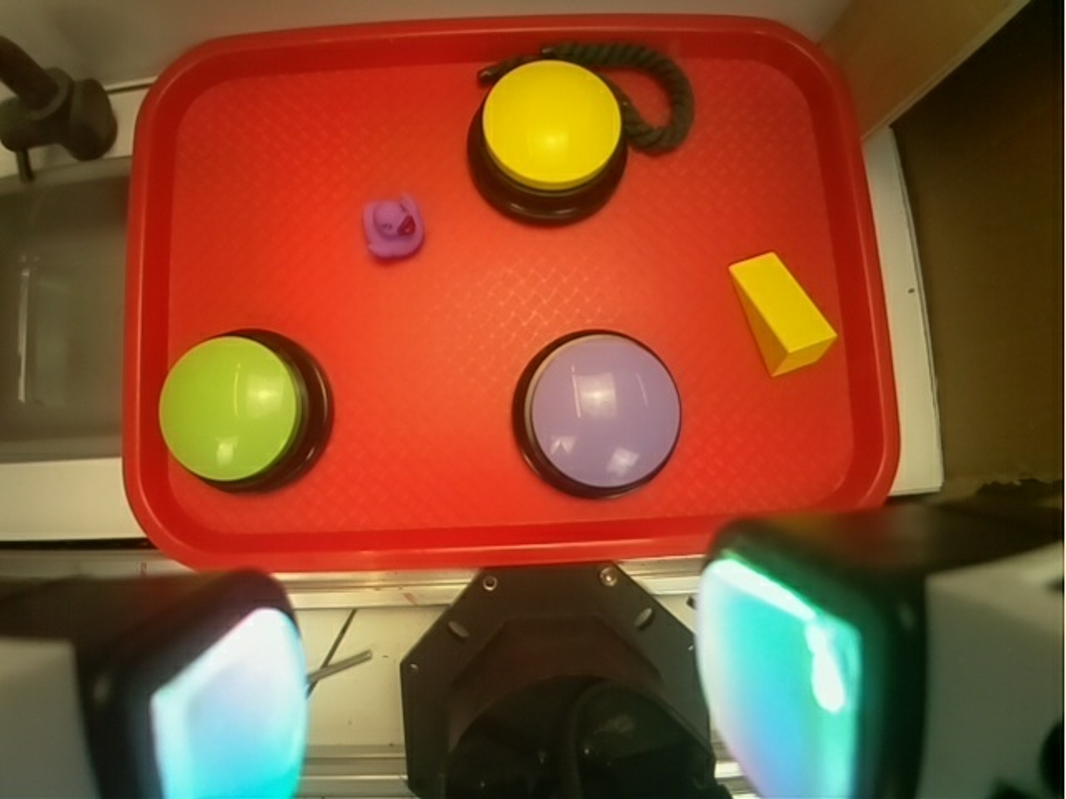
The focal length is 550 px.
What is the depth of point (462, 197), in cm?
30.9
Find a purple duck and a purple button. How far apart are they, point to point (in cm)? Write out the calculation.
Purple duck: pixel (393, 228), depth ≈ 29.4 cm
Purple button: pixel (598, 410), depth ≈ 27.2 cm
Offset across the image ≈ 14.4 cm
Depth offset = 29.4 − 27.2 = 2.2 cm
Straight-line distance = √(offset across the image² + depth offset²) = √(14.4² + 2.2²) = 14.6 cm
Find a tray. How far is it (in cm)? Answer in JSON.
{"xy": [502, 525], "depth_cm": 29.4}
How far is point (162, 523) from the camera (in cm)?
27.8
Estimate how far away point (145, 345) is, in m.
0.288
